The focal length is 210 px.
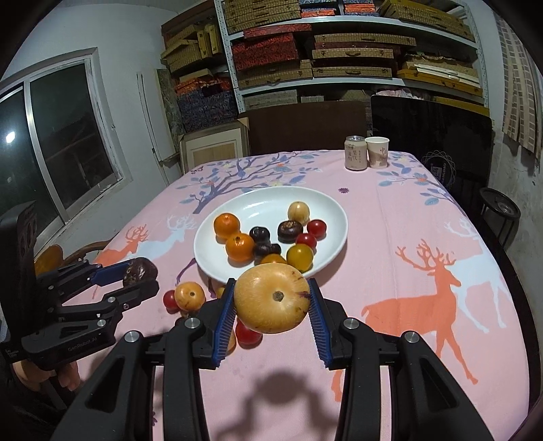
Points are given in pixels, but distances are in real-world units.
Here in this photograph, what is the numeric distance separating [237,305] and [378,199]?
0.407 metres

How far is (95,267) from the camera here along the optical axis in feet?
0.505

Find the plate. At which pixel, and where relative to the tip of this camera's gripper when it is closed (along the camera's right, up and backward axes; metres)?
[326, 207], offset (0.097, 0.080, -0.246)

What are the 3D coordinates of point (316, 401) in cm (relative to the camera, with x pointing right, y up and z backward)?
(4.2, -16.6, -15.0)

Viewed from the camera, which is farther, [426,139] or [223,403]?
[426,139]

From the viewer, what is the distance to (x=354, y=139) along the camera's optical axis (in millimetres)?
506

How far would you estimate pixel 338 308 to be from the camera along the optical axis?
0.302 feet

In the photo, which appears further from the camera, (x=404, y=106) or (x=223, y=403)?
(x=404, y=106)

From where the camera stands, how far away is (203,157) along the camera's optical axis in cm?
154.3

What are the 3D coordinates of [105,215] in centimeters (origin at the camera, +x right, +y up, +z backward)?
(-115.0, 11.0, -108.9)

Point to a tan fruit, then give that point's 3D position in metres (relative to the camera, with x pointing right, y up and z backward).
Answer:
[189,295], at (-0.112, -0.086, -0.255)

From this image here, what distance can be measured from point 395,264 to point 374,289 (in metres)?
0.059

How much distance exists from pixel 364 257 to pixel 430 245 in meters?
0.123

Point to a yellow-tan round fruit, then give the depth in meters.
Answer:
(272, 298), 0.099 meters

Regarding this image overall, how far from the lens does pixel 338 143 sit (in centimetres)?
129.2

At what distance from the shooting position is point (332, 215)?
0.356 m

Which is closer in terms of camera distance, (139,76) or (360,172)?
(360,172)

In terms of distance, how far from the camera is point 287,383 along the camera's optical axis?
0.172 meters

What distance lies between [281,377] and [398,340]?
159mm

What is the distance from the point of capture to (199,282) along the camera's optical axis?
0.311 meters
